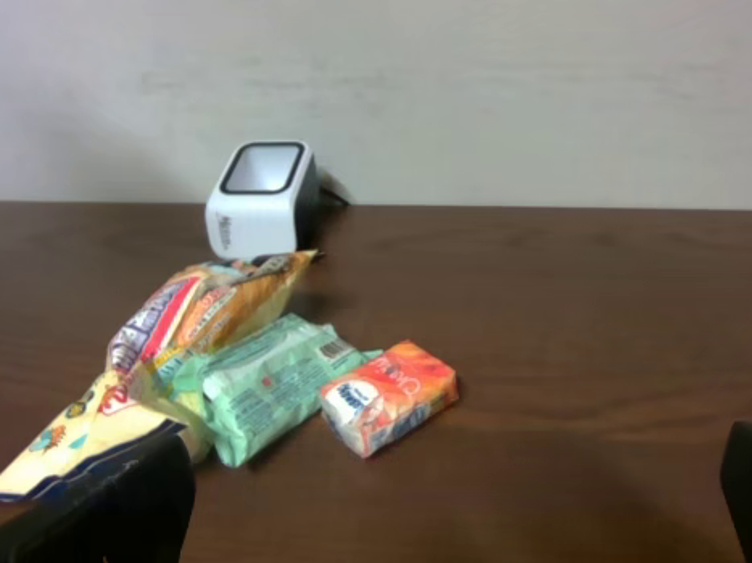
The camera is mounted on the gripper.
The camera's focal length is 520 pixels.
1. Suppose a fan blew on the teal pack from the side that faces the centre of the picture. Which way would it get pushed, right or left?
left
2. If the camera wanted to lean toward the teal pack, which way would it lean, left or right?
left
